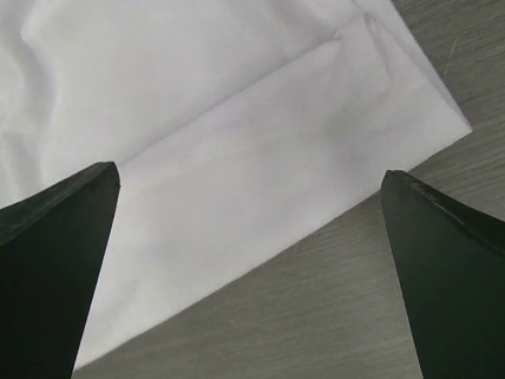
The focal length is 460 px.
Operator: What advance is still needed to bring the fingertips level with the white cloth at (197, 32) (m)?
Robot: About 0.161 metres.
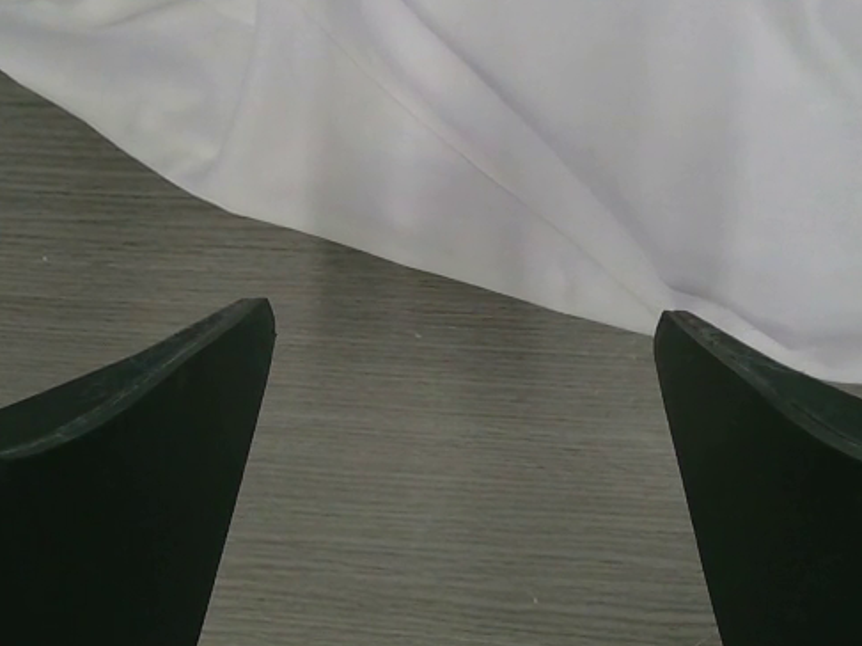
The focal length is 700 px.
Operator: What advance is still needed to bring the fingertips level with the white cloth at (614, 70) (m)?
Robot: About 0.128 metres.
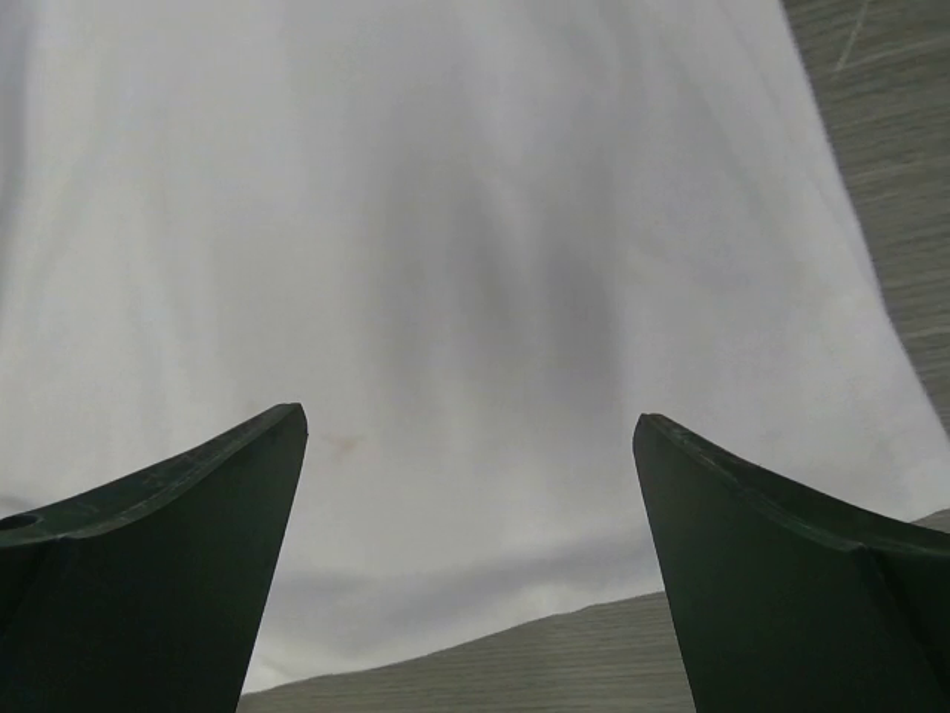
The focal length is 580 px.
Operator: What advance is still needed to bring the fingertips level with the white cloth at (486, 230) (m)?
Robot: About 0.089 metres.
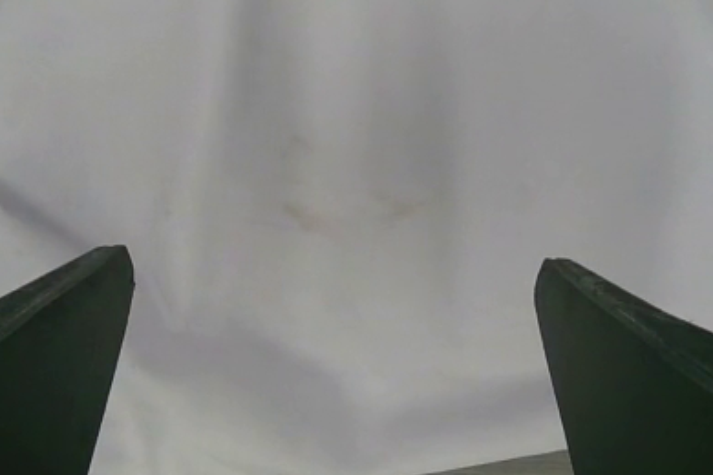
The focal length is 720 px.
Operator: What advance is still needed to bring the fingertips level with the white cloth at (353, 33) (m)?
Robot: About 0.121 metres.
